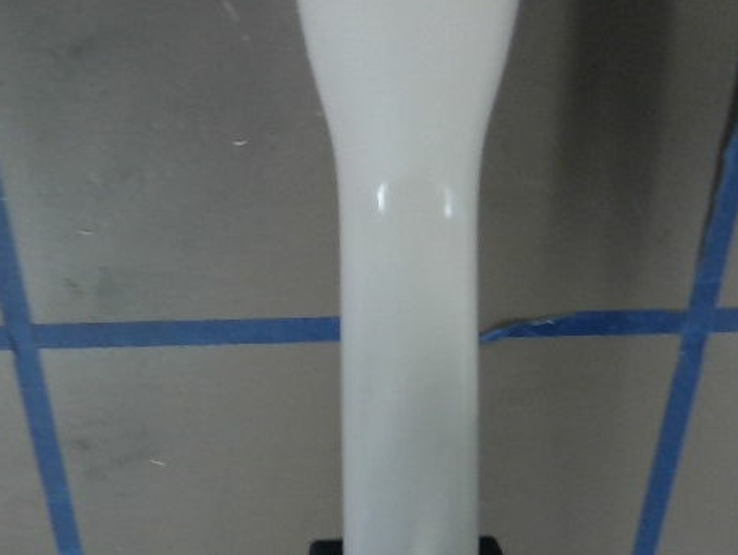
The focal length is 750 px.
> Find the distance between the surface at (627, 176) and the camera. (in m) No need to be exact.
0.24 m
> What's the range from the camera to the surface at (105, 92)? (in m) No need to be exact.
0.23 m
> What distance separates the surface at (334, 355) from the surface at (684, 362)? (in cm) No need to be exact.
13 cm
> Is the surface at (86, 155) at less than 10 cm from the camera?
no
